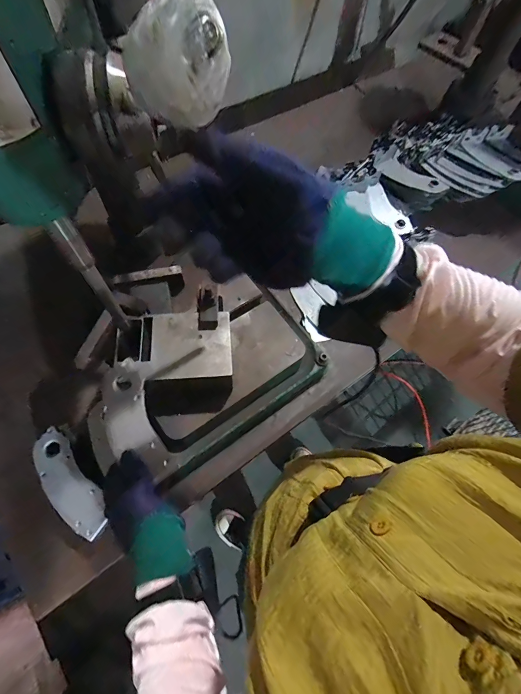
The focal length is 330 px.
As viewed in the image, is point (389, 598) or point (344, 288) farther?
point (344, 288)

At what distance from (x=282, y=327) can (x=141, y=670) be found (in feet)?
1.66

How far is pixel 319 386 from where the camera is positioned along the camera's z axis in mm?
673

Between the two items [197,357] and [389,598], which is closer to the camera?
[389,598]

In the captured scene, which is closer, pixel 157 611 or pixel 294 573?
pixel 294 573

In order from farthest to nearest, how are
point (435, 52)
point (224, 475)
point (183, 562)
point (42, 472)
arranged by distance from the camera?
point (435, 52)
point (224, 475)
point (42, 472)
point (183, 562)

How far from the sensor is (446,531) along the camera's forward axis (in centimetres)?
20.4

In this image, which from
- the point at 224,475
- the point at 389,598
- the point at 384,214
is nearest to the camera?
the point at 389,598

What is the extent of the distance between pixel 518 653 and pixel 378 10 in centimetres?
189.7

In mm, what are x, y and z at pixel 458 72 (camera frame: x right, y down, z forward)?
(696, -966, 1153)

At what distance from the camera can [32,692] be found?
0.81 metres

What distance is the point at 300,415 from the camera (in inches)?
25.91

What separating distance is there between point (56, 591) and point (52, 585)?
0.42 inches

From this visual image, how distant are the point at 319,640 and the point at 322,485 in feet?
0.60

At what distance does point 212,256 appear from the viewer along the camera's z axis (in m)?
0.24

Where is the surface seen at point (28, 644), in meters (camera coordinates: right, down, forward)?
(-0.602, 0.773, 0.853)

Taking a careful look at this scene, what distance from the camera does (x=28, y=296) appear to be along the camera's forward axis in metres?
0.74

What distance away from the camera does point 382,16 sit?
4.347 ft

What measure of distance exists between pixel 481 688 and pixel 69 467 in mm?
552

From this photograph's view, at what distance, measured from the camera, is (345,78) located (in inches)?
58.53

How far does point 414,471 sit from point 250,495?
3.656 ft

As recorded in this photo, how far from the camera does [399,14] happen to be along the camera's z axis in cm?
128.2

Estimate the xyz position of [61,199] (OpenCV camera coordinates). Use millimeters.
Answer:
(-161, -120, 266)
